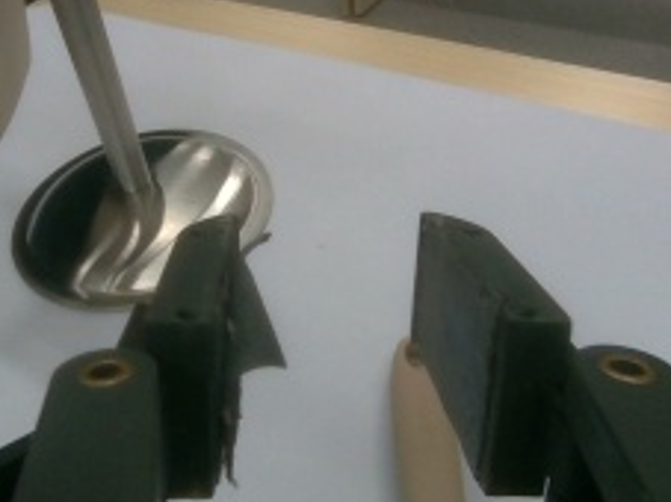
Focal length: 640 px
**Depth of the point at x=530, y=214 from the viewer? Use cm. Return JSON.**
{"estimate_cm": 34}

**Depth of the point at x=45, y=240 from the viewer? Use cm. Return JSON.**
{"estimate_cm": 33}

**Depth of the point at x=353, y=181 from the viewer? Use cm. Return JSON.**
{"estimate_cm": 36}

